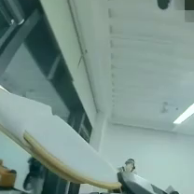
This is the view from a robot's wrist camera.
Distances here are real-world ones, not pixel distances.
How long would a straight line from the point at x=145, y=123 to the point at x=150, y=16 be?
About 2.92 m.
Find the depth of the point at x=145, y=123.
About 3.83 m.
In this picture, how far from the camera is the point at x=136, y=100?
About 3.15 m.
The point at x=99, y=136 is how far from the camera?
About 3.05 m.
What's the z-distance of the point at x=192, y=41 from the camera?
About 1.68 m.
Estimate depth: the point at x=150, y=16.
About 1.58 m.
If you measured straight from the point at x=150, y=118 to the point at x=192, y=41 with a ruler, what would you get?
About 2.39 m.
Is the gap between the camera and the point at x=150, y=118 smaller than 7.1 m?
Yes.
